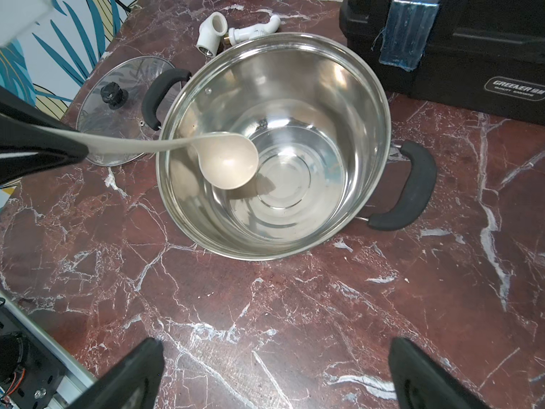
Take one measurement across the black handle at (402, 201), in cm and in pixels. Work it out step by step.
True span ≈ 7.5 cm
Endpoints: (389, 230), (426, 149)
Span in the image = √((426 − 389)² + (230 − 149)²) = 89 px
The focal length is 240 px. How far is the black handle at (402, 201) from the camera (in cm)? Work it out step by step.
Distance from the camera = focal length × true span ÷ span in the image = 240 × 7.5 ÷ 89 = 20.2 cm
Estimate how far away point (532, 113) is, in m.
0.297
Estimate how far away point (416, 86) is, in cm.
33.4
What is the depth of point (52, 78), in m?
0.551
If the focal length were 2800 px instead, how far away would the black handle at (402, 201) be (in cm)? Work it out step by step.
Distance from the camera = focal length × true span ÷ span in the image = 2800 × 7.5 ÷ 89 = 236.0 cm
